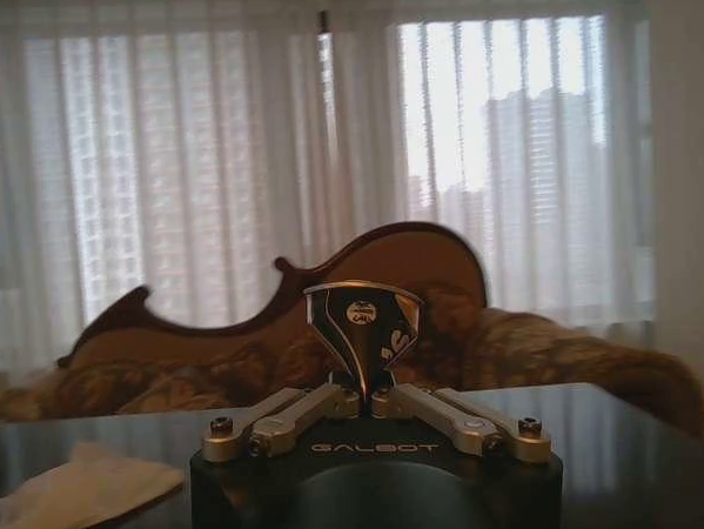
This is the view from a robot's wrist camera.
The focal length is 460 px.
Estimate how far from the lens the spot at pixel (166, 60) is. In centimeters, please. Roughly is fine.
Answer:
230 cm or so.
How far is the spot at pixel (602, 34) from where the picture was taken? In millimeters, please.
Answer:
I'd say 2493 mm.
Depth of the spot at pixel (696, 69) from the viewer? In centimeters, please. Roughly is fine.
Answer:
Approximately 172 cm.
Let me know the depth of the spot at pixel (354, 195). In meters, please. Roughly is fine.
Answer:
I'd estimate 2.41 m.
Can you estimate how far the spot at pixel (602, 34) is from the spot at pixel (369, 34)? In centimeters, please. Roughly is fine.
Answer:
Approximately 124 cm.
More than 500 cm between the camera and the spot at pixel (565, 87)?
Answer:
no
